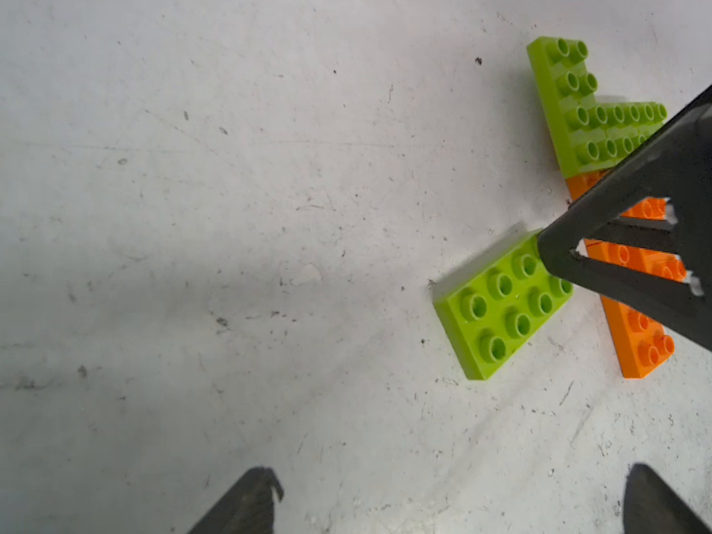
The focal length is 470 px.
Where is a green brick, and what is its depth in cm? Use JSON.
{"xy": [492, 314], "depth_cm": 17.3}
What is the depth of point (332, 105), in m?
0.16
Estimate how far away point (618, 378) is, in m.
0.23
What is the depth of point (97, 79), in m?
0.12
